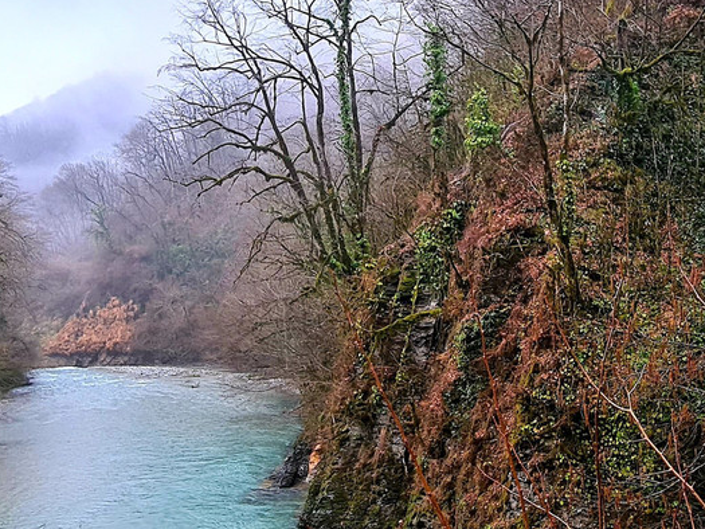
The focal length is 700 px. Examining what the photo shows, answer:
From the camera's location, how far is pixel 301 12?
609 inches

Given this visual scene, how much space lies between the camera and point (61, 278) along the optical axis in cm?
5161

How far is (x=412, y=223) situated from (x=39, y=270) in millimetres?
43371

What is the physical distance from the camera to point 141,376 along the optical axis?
30578 mm

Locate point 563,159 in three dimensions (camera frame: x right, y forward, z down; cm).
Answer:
(294, 939, -147)

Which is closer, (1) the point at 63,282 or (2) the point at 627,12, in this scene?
(2) the point at 627,12

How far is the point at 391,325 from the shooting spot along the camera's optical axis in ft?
34.5

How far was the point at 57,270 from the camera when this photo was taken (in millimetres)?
53132

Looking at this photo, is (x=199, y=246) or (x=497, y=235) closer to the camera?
(x=497, y=235)

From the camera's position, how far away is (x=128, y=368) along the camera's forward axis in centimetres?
3399

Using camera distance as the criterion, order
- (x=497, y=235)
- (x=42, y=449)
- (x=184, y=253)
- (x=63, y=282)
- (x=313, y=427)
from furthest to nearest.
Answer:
1. (x=63, y=282)
2. (x=184, y=253)
3. (x=42, y=449)
4. (x=313, y=427)
5. (x=497, y=235)

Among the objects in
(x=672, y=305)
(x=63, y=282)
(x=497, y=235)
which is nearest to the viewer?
(x=672, y=305)

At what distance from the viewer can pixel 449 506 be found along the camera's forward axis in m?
8.74

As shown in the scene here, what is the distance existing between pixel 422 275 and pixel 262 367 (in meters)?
8.38

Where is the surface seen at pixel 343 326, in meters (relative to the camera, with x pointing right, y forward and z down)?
(-0.10, 12.51, 1.10)

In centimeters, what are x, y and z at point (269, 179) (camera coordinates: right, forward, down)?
(-159, 1480, -173)

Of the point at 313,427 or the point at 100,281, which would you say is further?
the point at 100,281

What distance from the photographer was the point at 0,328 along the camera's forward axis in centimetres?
2645

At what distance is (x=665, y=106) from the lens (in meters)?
9.55

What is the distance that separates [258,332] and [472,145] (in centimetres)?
816

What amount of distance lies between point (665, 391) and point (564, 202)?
2.99m

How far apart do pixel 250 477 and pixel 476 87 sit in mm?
8906

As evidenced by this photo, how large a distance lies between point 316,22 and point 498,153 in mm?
7125
